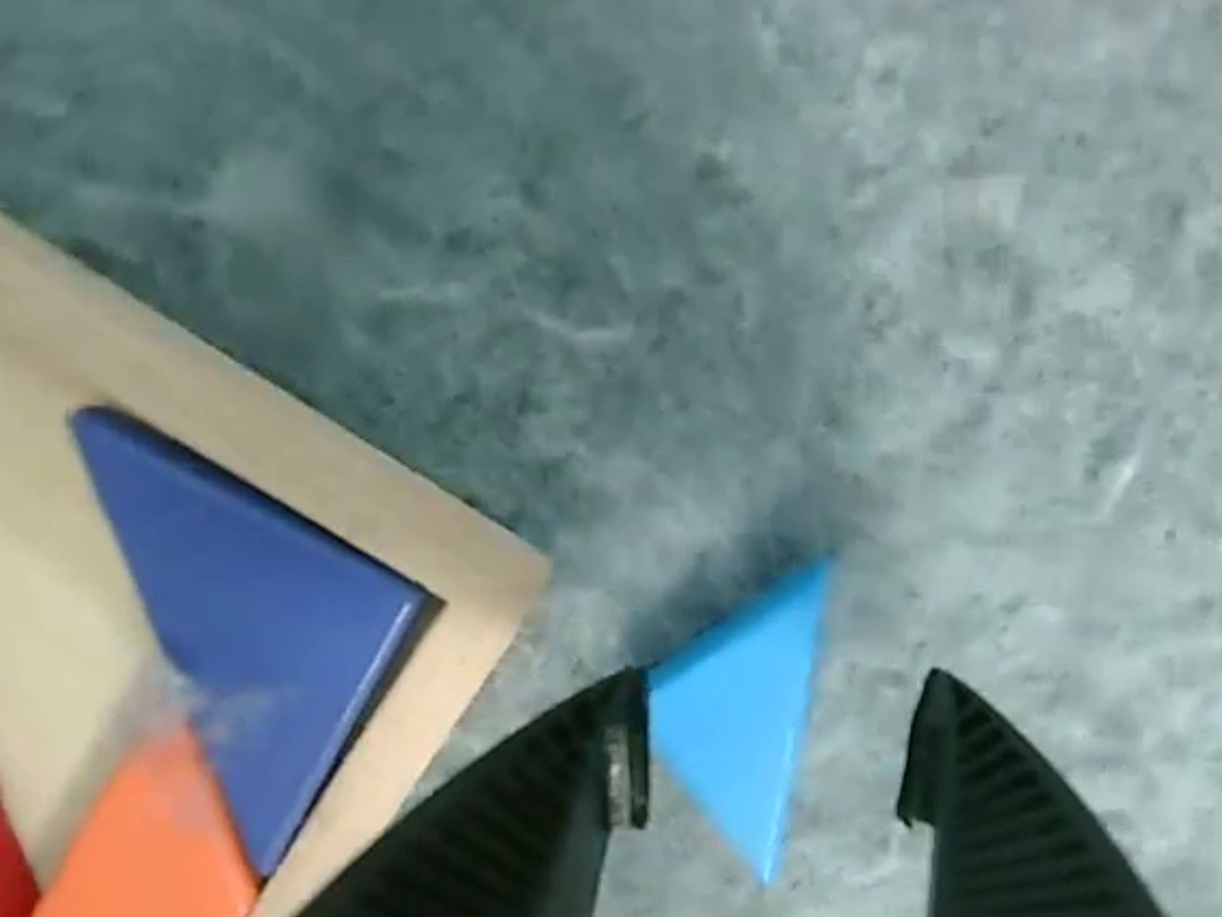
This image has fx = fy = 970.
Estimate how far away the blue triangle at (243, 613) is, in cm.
12.7
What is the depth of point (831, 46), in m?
0.123
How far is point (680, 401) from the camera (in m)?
0.132
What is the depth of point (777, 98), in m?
0.124
